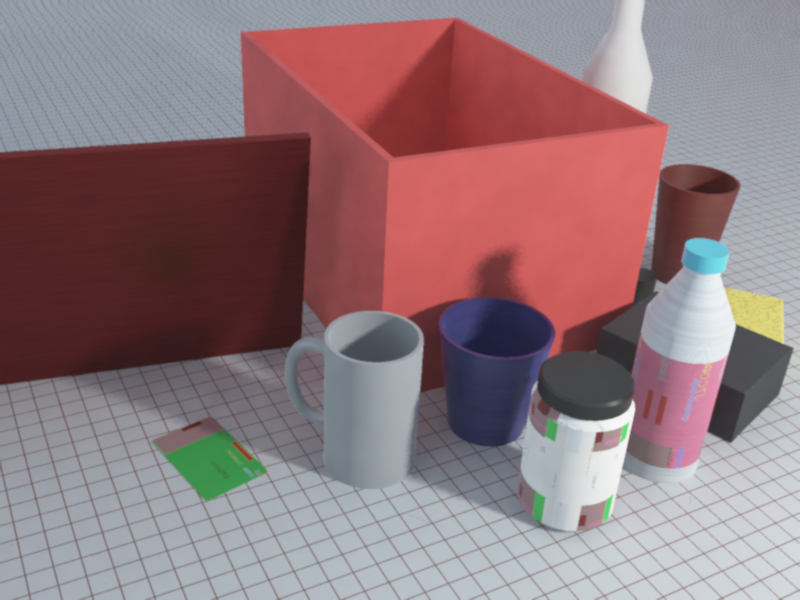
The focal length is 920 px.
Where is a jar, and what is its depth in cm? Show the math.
Location: (576, 440)
Opposite edges: (557, 528), (592, 353)
Size in pixels = sqrt((592 - 557)**2 + (528 - 353)**2) = 178 px
Physical size ~ 12.7 cm
Distance = focal length * physical size / size in pixels = 920 * 12.7 / 178 = 65.6 cm
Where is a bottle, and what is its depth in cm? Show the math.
Location: (680, 366)
Opposite edges: (637, 349), (723, 371)
Size in pixels = sqrt((723 - 637)**2 + (371 - 349)**2) = 89 px
Physical size ~ 6.3 cm
Distance = focal length * physical size / size in pixels = 920 * 6.3 / 89 = 65.1 cm
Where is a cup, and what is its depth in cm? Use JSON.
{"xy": [689, 212], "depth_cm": 93.2}
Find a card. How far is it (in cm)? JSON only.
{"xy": [209, 458], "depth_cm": 71.1}
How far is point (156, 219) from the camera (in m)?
0.714
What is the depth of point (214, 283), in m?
0.773
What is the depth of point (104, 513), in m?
0.656
